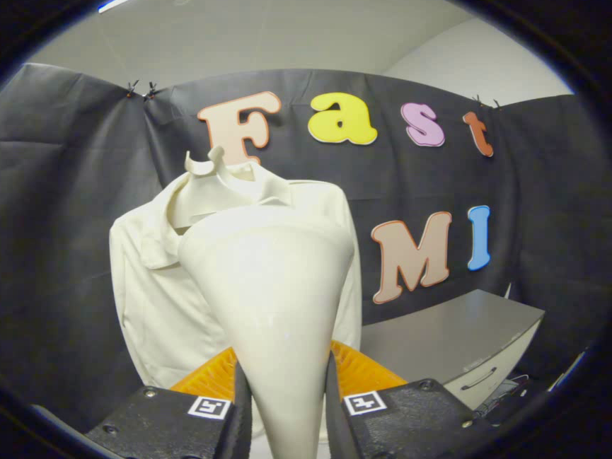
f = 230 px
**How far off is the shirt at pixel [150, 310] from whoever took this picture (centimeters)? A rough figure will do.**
about 27 centimeters

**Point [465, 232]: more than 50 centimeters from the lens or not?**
yes

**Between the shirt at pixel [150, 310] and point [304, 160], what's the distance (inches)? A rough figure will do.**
about 24 inches

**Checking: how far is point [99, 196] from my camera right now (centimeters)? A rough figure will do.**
about 40 centimeters

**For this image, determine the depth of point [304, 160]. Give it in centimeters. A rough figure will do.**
about 69 centimeters

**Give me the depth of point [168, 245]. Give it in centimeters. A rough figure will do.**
about 27 centimeters

